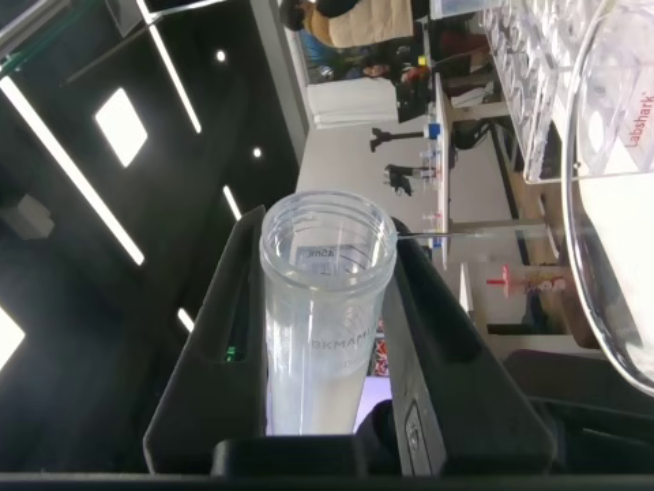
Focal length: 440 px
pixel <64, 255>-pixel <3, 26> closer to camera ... Pixel <3, 26>.
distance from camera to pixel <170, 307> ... 16 ft.
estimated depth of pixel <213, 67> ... 18 ft.
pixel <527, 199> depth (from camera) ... 12 ft.
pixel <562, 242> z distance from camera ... 9 ft.
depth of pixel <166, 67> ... 16 ft.
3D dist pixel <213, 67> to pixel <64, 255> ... 10 ft.
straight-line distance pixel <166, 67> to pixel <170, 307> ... 9 ft.
